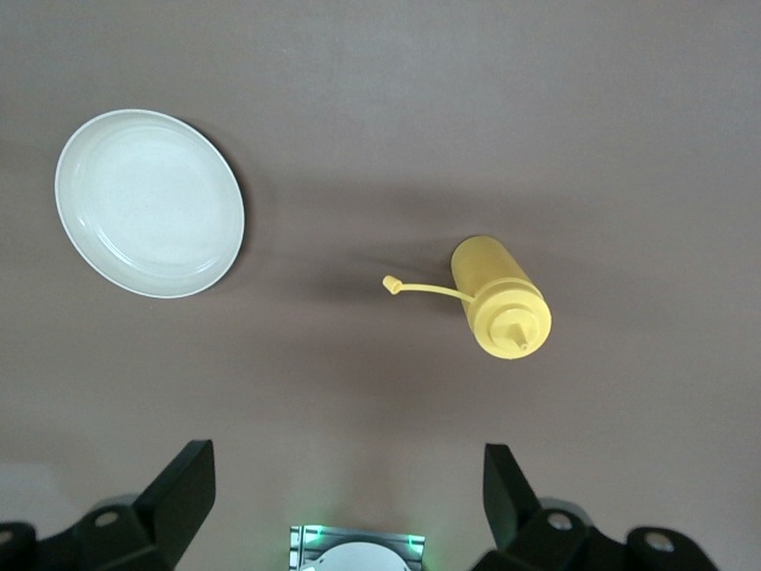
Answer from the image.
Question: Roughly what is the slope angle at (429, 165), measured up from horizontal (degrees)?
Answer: 0°

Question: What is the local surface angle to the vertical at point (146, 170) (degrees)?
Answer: 89°

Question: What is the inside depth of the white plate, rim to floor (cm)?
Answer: 1.7 cm

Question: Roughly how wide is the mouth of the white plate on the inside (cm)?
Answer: 18.9 cm

